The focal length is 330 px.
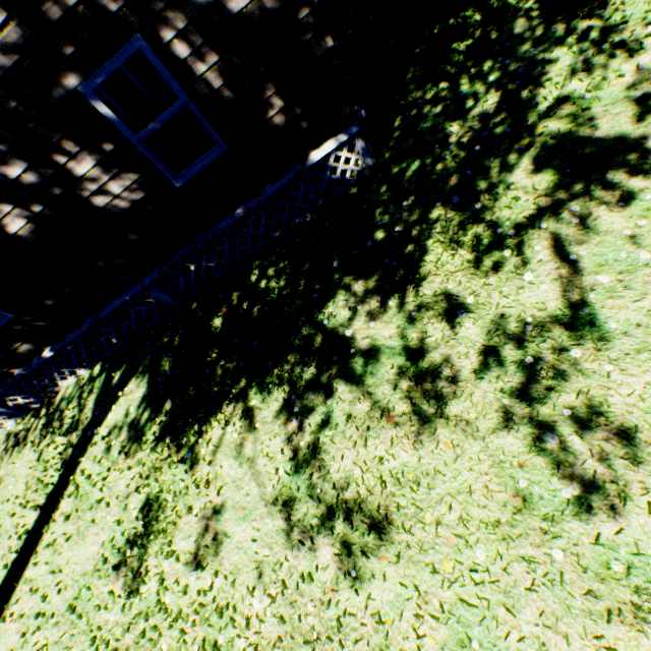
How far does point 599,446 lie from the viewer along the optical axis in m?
3.11

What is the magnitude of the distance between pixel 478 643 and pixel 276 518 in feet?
7.94

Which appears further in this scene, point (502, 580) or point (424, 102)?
point (424, 102)

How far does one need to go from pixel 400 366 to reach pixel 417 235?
87.2 inches

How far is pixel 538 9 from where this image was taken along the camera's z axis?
6281 mm

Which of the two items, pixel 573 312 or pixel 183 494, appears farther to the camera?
pixel 183 494

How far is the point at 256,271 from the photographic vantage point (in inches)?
260

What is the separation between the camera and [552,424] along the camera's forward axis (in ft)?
11.1

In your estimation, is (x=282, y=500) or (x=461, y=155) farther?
(x=461, y=155)

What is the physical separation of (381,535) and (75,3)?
675 cm

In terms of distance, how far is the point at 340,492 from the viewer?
13.1 ft

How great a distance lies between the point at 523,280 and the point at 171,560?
20.1 ft

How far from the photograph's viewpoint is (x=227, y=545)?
4340 mm

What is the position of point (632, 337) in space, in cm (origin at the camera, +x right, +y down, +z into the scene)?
(321, 12, 340)

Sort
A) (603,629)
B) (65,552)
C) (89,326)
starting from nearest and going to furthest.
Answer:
(603,629), (65,552), (89,326)

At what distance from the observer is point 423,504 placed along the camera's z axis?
3.57 meters

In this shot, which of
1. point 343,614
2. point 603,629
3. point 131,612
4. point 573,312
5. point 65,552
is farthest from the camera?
point 65,552

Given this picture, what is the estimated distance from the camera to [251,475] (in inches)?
183

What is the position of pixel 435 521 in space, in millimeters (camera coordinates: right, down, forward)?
(1170, 2076, 3451)

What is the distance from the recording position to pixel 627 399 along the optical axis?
10.5ft

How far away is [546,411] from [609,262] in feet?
6.39

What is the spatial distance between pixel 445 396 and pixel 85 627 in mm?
6122

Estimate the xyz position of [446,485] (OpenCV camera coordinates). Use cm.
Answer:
(130, 173, 352)
